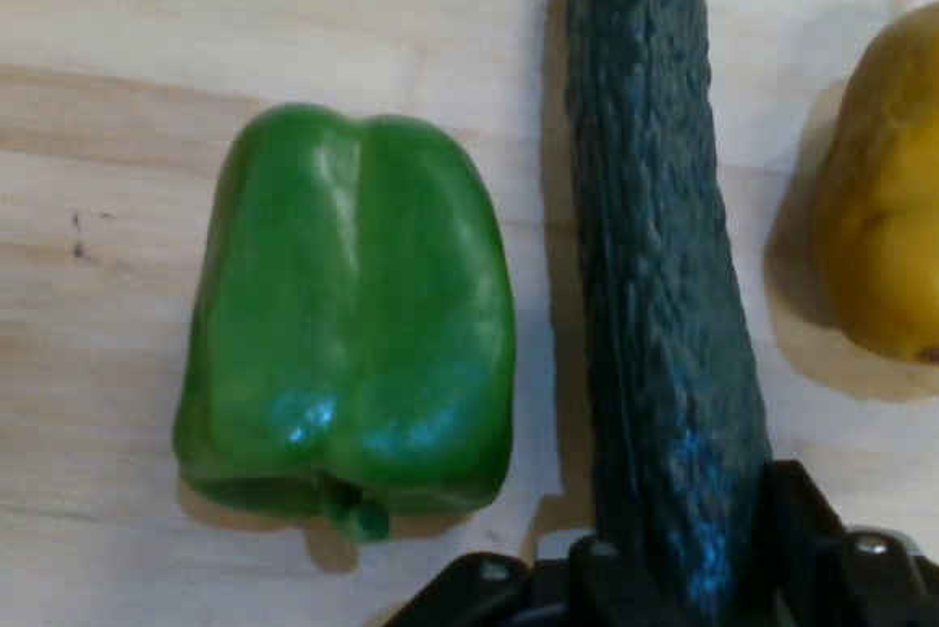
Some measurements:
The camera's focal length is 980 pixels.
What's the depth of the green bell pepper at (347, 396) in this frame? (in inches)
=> The depth is 6.9 in.
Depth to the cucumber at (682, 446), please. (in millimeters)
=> That's 168 mm.
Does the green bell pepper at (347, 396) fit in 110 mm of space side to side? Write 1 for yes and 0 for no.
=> 1
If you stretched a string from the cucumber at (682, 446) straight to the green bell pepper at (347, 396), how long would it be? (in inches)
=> Estimated: 2.4 in.
